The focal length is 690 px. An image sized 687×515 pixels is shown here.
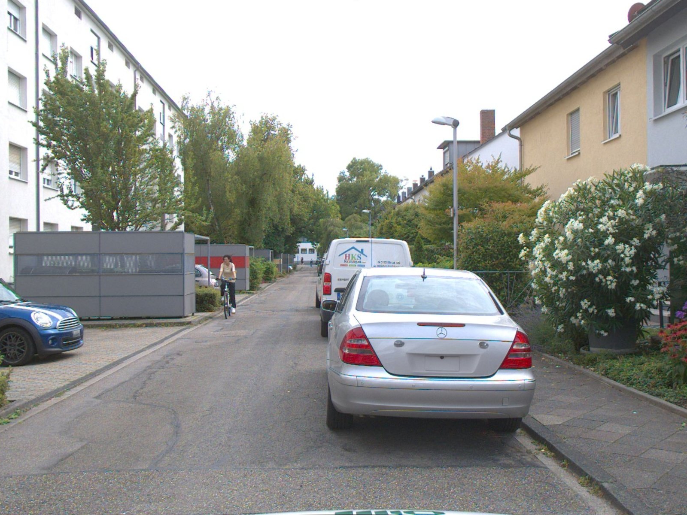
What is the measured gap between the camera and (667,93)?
574 inches

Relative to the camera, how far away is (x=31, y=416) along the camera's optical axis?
285 inches

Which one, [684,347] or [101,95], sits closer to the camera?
[684,347]

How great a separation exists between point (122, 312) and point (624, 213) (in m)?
13.9

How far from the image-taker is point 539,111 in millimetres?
21693

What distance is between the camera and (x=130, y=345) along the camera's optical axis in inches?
541

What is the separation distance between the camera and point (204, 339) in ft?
47.1

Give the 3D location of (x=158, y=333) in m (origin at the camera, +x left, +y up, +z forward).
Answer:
(4.29, -1.68, 16.16)

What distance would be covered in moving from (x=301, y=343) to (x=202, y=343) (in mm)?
2083

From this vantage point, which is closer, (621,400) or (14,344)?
(621,400)

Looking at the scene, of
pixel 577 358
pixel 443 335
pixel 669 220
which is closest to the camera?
pixel 443 335

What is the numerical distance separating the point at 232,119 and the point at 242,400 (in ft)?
143

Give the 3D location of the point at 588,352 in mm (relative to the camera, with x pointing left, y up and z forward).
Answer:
(-3444, -1270, 9723)

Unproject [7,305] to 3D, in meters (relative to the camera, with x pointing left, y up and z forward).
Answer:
(5.69, -0.77, 11.84)

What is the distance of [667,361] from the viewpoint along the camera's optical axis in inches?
304

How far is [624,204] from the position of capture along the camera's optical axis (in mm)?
9586

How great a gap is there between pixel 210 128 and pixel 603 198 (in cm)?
4178

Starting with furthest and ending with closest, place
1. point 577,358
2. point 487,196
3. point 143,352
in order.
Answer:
point 487,196 → point 143,352 → point 577,358

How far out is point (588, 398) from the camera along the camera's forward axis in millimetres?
7358

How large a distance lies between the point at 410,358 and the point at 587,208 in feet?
18.2

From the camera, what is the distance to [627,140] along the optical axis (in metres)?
16.0

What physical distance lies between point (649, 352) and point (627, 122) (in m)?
7.85

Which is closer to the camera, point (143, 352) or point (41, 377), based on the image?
point (41, 377)
